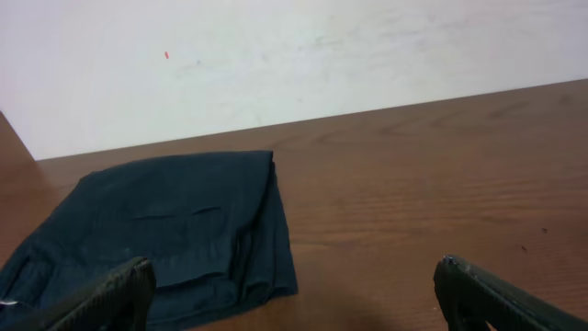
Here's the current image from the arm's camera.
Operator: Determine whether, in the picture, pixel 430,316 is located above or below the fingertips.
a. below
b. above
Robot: a
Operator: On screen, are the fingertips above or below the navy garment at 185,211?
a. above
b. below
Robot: b
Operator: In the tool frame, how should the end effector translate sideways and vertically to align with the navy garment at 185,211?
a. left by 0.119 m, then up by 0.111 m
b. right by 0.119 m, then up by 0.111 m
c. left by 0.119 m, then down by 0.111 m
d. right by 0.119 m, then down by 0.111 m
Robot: c
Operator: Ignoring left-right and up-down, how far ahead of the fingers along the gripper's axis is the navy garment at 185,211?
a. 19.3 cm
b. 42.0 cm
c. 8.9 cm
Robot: a
